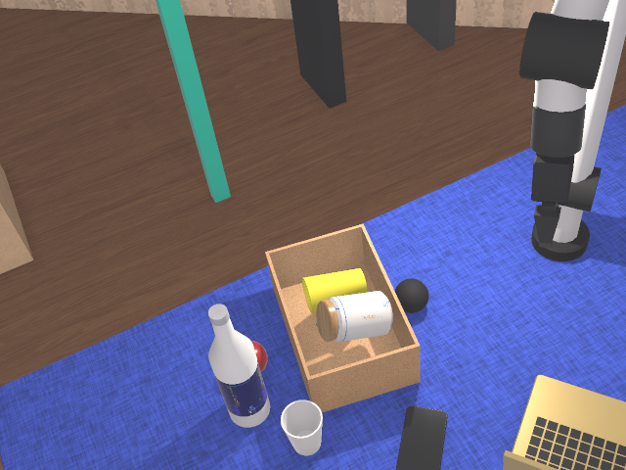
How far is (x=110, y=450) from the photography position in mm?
1372

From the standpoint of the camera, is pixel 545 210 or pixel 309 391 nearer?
pixel 545 210

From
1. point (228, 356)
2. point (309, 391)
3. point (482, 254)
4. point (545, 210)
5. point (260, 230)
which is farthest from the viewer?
point (260, 230)

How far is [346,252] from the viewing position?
154.7cm

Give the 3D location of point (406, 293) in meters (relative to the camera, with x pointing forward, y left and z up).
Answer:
(1.460, -0.177, -0.110)

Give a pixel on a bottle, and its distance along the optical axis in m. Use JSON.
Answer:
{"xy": [237, 371], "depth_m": 1.238}

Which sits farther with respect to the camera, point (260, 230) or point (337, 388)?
point (260, 230)

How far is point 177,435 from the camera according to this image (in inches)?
54.29

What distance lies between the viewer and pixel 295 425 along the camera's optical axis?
4.386 ft

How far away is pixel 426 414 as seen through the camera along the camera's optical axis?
1.35m

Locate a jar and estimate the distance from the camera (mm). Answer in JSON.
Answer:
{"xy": [354, 316], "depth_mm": 1330}

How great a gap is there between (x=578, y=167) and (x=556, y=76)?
0.47m

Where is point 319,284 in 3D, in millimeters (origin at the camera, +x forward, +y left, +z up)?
(1392, -11, -89)

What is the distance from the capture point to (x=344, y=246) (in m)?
1.53

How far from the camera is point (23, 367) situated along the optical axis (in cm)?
266.2

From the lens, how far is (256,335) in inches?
59.26

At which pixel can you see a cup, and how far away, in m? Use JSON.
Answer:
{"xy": [301, 425], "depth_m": 1.345}

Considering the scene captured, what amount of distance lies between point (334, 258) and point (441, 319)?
0.24 meters

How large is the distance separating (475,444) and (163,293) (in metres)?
1.72

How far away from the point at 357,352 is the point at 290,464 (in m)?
0.25
